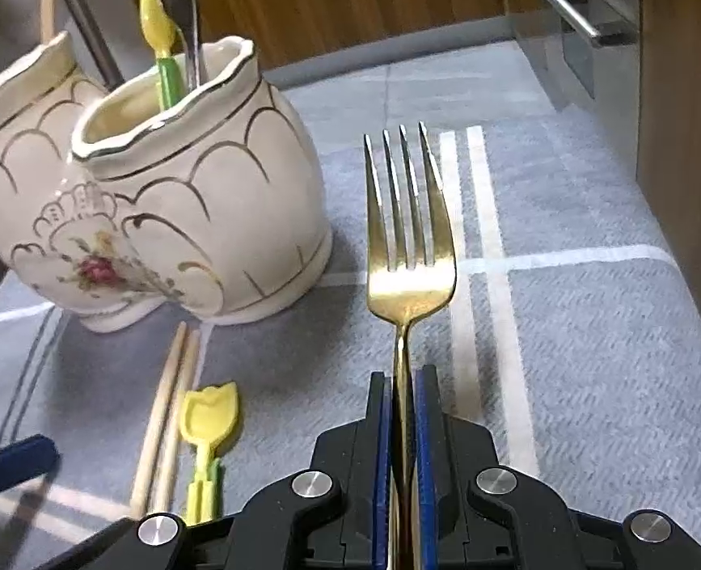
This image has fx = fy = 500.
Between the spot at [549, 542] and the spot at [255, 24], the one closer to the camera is the spot at [549, 542].
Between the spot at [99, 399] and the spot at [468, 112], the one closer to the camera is the spot at [99, 399].
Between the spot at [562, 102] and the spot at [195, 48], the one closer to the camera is the spot at [195, 48].
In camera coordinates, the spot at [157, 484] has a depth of 16.9 cm.
